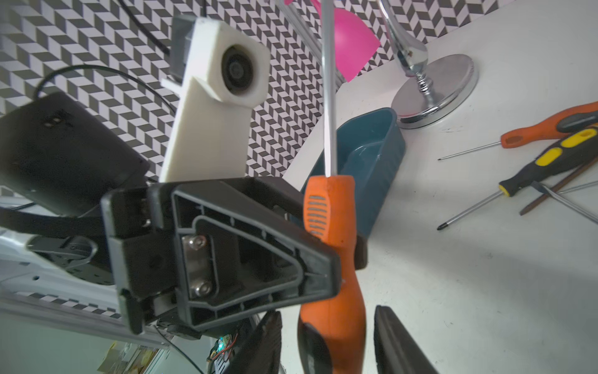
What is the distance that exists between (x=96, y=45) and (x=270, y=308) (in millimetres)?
687

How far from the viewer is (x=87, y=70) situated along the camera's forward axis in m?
0.46

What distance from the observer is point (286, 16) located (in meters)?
0.65

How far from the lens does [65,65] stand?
36.9 centimetres

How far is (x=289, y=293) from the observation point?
8.2 centimetres

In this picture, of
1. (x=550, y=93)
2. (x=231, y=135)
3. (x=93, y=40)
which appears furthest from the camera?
(x=93, y=40)

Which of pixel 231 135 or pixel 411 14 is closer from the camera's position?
pixel 231 135

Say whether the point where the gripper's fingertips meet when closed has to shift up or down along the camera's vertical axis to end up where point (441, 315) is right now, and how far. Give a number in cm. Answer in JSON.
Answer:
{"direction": "down", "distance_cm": 5.8}

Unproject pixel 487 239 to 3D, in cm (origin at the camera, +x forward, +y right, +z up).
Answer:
(20.8, 17.4, -4.2)

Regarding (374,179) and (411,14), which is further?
(411,14)

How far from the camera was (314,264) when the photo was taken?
0.243 ft

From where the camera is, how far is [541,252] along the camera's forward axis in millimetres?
177

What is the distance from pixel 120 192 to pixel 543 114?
384 mm

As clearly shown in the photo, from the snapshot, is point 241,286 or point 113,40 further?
point 113,40

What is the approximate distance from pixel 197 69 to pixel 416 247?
0.26 metres

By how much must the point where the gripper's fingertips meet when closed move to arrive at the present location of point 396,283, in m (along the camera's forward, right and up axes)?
(0.151, 0.097, -0.047)

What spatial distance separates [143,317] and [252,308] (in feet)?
0.19

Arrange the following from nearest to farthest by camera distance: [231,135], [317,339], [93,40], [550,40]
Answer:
[317,339]
[231,135]
[550,40]
[93,40]

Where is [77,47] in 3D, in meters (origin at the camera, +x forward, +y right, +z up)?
(0.443, -0.501, 0.290)

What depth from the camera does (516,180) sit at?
204 millimetres

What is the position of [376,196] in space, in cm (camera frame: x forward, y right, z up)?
(30.5, 9.2, -0.3)

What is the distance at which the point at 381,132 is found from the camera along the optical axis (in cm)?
39.3

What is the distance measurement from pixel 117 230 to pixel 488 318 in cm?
26.7

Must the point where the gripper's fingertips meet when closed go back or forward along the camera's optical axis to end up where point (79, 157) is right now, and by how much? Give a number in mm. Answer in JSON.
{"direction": "forward", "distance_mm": 33}

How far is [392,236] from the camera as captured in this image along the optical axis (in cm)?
28.2

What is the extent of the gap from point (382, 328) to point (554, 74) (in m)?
0.37

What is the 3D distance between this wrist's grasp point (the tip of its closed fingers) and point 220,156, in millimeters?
93
